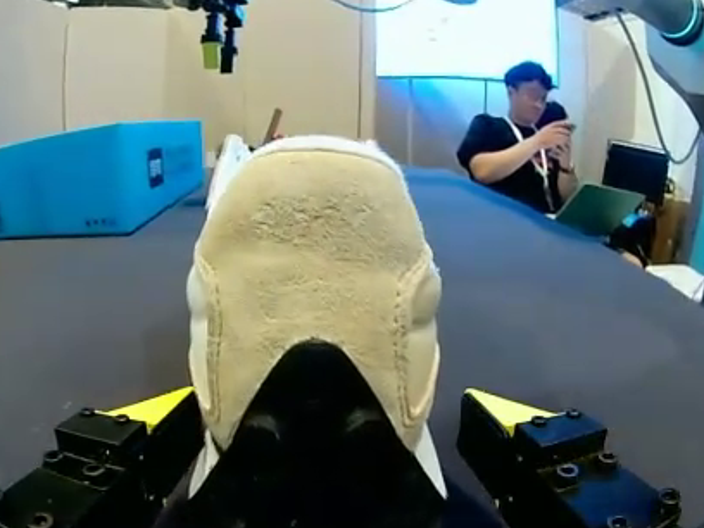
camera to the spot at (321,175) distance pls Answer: 7.0 centimetres
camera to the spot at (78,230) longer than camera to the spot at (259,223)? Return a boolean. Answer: true
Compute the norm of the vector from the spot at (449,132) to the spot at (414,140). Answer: 22.6 centimetres
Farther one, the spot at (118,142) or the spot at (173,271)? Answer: the spot at (118,142)
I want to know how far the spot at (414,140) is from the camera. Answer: 207.0 centimetres
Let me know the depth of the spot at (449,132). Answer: 205.8 centimetres
